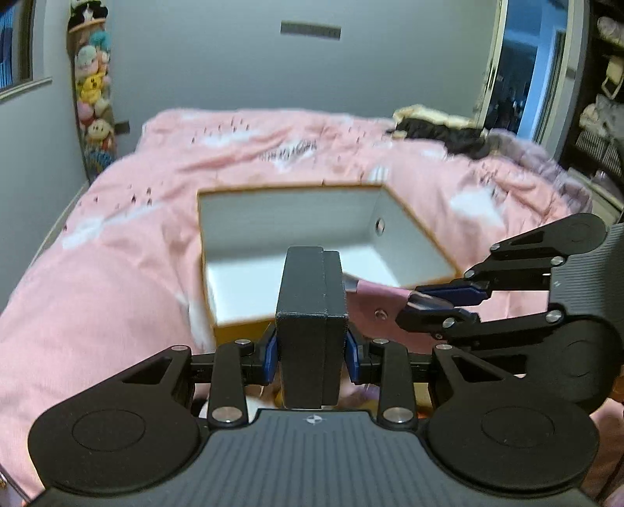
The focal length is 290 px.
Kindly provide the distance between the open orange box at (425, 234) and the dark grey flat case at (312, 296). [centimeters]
My estimate is 30.6 centimeters.
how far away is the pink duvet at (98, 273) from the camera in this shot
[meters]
0.255 meters from the camera.
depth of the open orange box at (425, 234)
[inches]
Close to 15.4 inches.
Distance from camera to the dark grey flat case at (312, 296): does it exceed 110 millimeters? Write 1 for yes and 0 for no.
1
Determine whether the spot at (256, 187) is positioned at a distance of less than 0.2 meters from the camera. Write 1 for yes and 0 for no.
0
